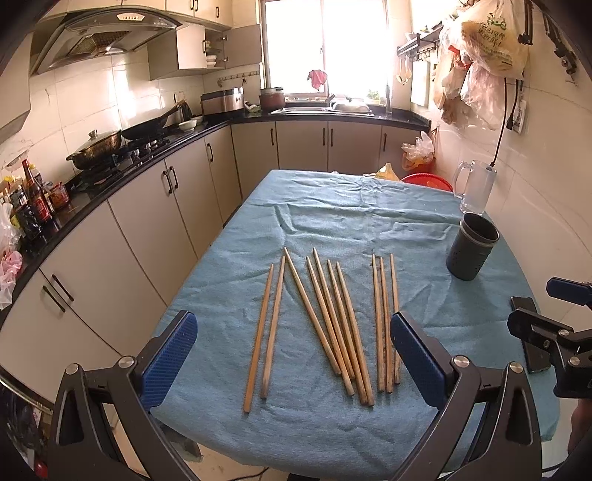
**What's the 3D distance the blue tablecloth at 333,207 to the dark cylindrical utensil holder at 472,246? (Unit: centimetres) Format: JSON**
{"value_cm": 31.7}

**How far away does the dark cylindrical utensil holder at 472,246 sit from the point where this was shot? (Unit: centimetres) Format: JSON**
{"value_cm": 29.2}

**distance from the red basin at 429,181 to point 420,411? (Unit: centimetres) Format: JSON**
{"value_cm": 103.8}

